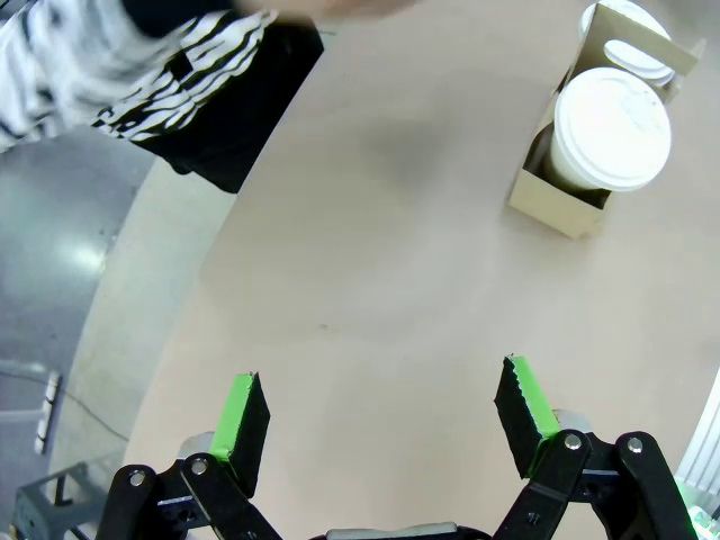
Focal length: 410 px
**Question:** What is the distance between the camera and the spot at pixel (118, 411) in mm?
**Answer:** roughly 1473 millimetres

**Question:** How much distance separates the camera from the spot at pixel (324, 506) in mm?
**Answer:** roughly 393 millimetres

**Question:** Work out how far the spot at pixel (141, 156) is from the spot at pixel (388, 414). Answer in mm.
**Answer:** roughly 1791 millimetres

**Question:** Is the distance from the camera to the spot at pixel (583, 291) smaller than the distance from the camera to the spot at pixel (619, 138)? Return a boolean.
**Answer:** false

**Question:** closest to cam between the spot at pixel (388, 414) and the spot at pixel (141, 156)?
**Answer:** the spot at pixel (388, 414)

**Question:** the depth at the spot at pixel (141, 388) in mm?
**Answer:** roughly 1463 millimetres

